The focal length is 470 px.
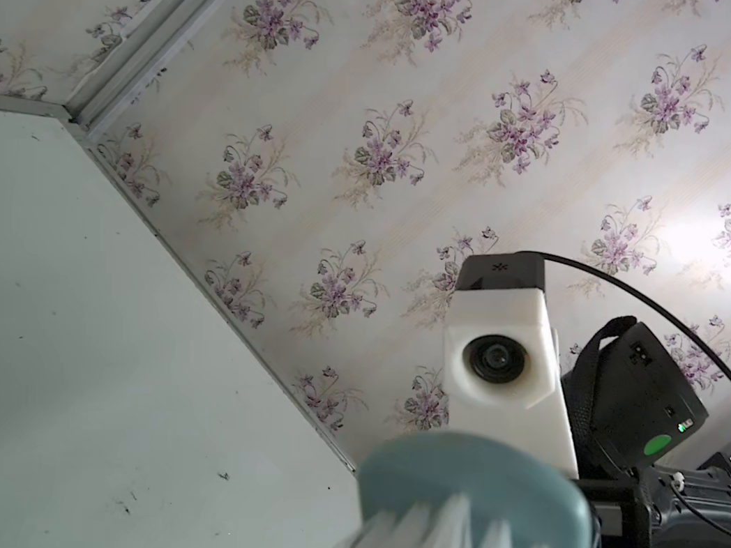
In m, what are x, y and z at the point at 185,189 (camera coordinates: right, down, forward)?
(-0.262, -0.121, 0.814)

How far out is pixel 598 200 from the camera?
2.142ft

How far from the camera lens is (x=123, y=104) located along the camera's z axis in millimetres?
806

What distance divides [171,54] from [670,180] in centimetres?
75.6

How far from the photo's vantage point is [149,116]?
0.81m

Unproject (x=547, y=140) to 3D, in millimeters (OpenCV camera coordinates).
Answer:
(273, -188, 660)

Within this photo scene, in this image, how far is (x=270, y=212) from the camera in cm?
79.0

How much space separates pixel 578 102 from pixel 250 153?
1.639 ft

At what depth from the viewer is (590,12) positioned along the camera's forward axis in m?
0.61

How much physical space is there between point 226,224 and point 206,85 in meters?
0.19

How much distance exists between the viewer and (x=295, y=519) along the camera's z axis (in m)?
0.58

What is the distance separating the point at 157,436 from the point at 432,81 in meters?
0.54

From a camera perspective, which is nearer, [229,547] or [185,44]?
[229,547]

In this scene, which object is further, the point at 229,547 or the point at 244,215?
the point at 244,215

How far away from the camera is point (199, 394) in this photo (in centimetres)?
60.1

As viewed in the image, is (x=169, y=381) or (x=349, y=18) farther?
(x=349, y=18)

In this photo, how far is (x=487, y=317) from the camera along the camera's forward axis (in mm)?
141

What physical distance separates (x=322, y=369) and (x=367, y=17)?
20.22 inches

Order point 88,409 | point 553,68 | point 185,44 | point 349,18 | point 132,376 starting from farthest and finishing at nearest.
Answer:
point 185,44 > point 349,18 > point 553,68 > point 132,376 > point 88,409

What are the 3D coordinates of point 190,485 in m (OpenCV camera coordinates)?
(-0.165, 0.199, 0.518)

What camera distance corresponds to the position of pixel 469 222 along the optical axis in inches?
28.06

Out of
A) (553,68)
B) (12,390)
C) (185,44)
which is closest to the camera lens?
(12,390)

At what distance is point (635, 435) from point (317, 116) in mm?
648
